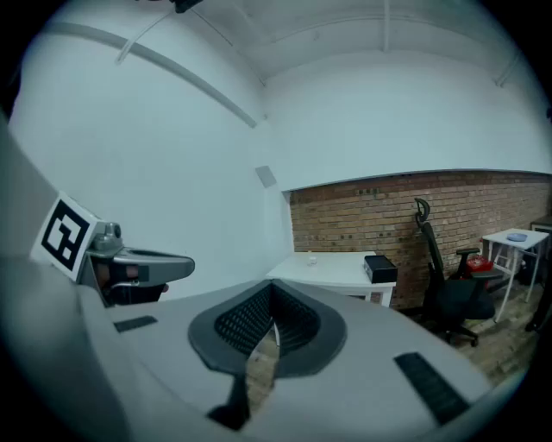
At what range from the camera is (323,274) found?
791mm

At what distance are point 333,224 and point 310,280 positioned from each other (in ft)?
2.227

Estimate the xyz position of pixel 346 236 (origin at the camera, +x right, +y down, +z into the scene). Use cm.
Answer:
(69.3, 17.6, 115.7)

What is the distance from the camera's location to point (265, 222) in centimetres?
128.1

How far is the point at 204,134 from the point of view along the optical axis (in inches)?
29.14

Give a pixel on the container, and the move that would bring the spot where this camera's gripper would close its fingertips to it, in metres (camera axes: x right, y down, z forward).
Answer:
[312, 260], offset (0.287, 0.252, 0.804)

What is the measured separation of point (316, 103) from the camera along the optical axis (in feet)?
3.485

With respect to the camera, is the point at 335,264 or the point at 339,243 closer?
the point at 335,264

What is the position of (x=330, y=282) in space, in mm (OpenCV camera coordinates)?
(326, 371, 677)

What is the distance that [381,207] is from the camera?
0.991 metres

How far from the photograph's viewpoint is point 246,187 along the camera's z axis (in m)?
1.081

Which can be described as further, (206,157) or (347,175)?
(347,175)

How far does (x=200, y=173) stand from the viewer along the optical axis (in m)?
0.720

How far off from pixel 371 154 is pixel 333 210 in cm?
61.7

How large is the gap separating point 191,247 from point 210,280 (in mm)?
243

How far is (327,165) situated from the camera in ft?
3.548

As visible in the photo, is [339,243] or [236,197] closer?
[236,197]

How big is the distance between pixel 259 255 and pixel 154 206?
2.867ft
